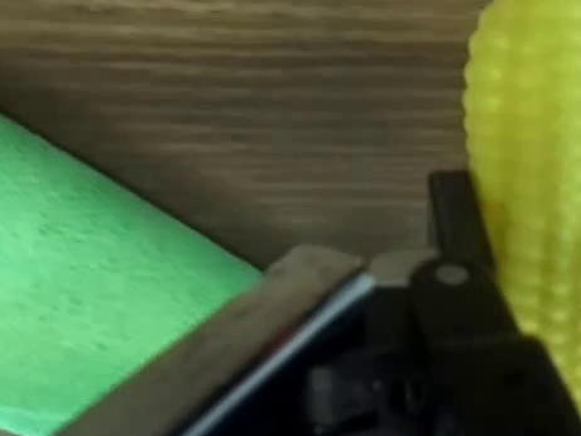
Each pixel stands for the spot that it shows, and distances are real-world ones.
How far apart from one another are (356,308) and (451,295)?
0.013 m

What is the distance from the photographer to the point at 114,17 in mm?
249

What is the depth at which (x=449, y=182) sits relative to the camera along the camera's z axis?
15.8 cm

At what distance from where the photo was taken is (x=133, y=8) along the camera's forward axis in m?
0.248

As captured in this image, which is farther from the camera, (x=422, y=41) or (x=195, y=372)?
(x=422, y=41)

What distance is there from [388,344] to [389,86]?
5.58 inches

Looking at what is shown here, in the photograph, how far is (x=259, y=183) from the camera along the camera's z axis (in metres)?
0.267

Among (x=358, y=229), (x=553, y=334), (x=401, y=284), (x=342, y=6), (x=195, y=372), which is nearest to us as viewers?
(x=195, y=372)

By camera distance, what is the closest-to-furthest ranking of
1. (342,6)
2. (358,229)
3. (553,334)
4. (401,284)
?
(401,284) → (553,334) → (342,6) → (358,229)

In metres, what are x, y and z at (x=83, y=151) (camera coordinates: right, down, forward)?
(-0.057, -0.019, 0.266)

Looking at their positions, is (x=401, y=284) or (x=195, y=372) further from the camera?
(x=401, y=284)

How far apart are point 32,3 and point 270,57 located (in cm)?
6.4

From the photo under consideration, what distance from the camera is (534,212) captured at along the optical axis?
152 mm

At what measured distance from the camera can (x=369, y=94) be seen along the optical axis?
0.253m

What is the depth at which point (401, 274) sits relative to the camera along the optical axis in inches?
5.28

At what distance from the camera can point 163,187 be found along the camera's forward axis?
0.269 meters

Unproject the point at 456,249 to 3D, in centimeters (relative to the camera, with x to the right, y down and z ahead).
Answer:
(2.5, 0.5, 13.5)

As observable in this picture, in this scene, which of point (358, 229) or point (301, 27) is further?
point (358, 229)

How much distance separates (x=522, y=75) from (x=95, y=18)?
0.448 feet

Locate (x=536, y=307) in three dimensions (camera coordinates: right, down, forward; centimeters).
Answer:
(4.1, 1.5, 15.4)

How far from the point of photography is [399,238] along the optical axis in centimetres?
27.1

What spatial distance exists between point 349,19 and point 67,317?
0.353 ft
